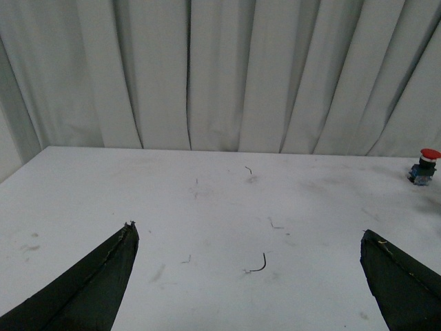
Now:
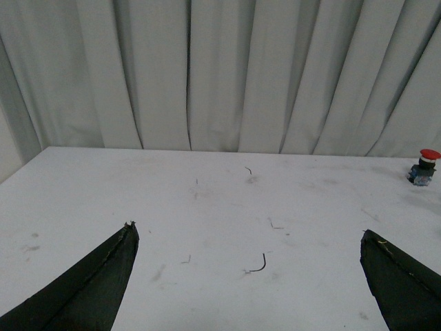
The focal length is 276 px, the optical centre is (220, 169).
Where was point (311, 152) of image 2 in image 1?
[312, 152]
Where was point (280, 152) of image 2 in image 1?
[280, 151]
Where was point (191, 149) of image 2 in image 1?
[191, 148]
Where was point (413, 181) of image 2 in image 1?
[413, 180]
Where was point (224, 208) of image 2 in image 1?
[224, 208]
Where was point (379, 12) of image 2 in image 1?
[379, 12]
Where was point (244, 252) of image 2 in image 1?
[244, 252]
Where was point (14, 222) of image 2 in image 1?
[13, 222]
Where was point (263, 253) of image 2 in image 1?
[263, 253]
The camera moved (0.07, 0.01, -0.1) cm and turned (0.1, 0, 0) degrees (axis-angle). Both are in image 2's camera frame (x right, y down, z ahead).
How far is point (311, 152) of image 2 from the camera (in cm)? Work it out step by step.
In image 1: (312, 152)
Lens distortion: small
Corrected for the turn = (312, 152) rotated by (-0.1, 0, 0) degrees = (312, 152)
Parallax in x = 312 − 311 = 1 px, too small to triangulate
Depth ≈ 71.8 cm
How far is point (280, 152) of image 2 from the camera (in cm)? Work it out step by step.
In image 1: (280, 151)
Lens distortion: small
Corrected for the turn = (280, 151) rotated by (-0.1, 0, 0) degrees = (280, 151)
Parallax in y = 151 − 152 = -1 px, too small to triangulate
Depth ≈ 71.7 cm
